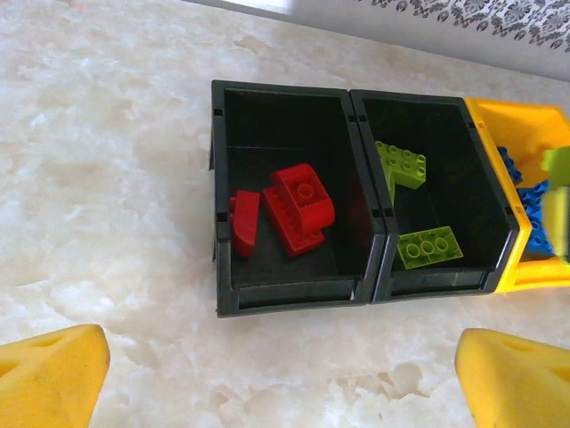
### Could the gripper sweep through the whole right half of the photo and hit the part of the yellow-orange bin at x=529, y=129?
Yes

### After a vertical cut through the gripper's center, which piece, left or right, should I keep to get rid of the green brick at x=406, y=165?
Left

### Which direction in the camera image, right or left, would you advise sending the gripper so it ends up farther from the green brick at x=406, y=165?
Left

